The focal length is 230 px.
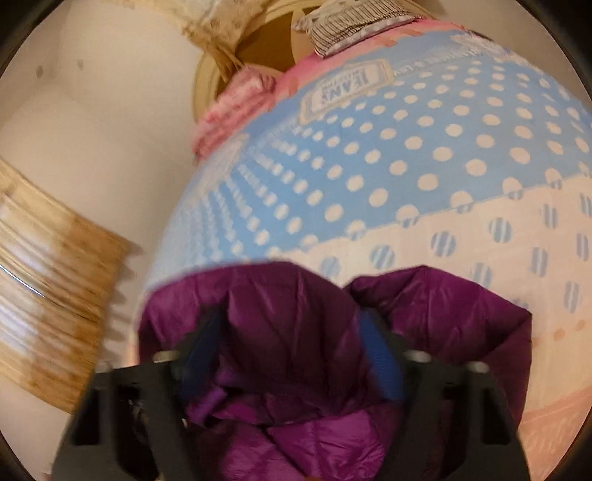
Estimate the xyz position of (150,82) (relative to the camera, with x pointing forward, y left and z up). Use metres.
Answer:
(1.167, 1.109, 1.368)

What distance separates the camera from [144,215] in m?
1.70

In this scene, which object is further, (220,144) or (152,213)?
(152,213)

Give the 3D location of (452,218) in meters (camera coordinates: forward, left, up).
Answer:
(0.202, -0.181, 0.038)

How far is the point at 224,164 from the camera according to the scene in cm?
82.2

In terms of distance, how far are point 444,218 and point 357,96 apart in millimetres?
403

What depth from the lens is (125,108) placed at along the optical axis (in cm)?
135.9

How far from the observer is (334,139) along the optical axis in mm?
412

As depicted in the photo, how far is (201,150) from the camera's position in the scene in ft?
3.85

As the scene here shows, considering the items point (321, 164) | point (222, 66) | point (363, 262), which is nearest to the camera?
point (363, 262)

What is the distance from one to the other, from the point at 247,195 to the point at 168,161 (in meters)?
1.98

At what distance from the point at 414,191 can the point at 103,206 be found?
207.0cm

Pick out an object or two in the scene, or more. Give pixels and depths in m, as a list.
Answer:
- polka-dot blanket (407,147): 0.283 m

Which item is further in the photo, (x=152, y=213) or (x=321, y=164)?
(x=152, y=213)

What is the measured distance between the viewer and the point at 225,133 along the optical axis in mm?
1053

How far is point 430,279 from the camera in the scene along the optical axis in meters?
0.16

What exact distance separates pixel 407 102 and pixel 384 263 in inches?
13.01

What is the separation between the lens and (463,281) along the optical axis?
0.487 ft
